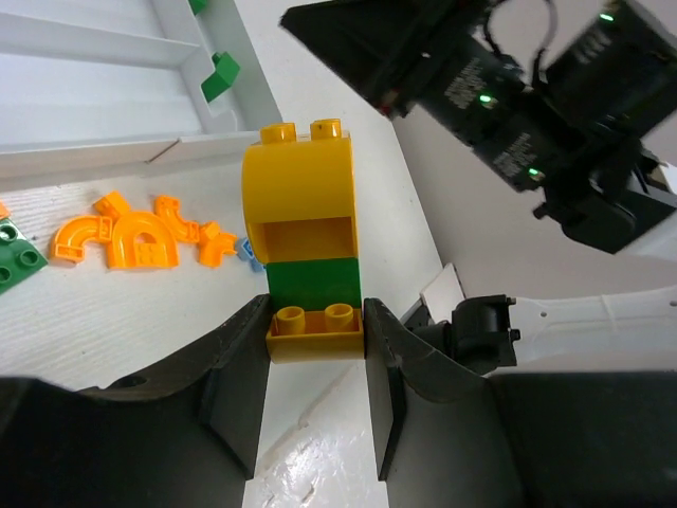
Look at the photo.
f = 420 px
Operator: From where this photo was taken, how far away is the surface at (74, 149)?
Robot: Depth: 23.3 cm.
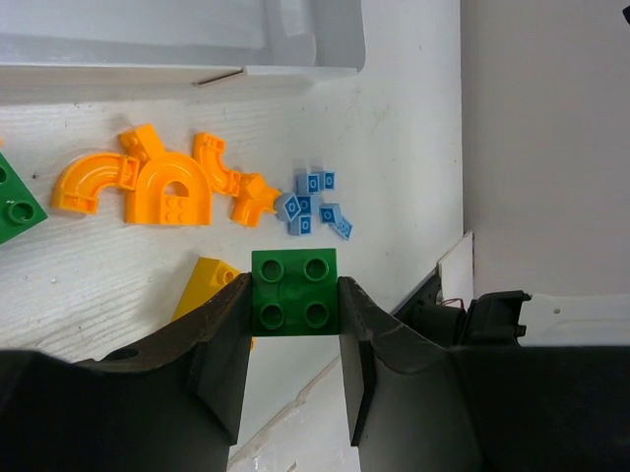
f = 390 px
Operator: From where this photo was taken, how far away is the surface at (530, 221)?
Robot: Depth: 67.6 cm.
